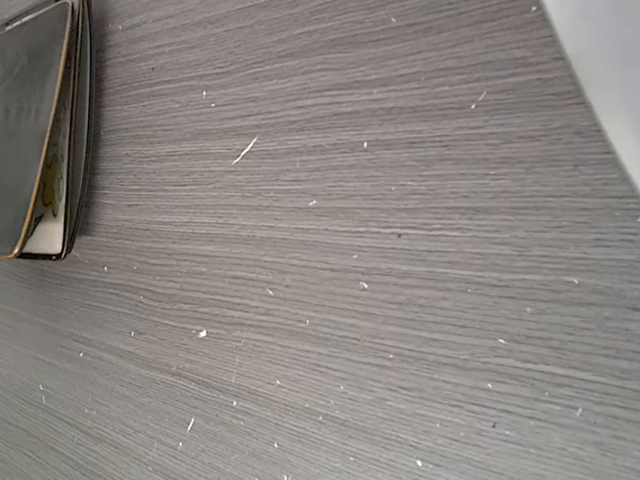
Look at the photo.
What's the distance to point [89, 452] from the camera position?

~44.1 cm

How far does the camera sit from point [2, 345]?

~52.3 cm

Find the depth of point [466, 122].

~30.4 cm

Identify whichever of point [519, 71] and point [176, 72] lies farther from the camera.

Point [176, 72]

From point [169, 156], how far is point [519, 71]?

~23.1 cm

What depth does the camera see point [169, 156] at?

~41.2 cm

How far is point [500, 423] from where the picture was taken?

~28.9 cm

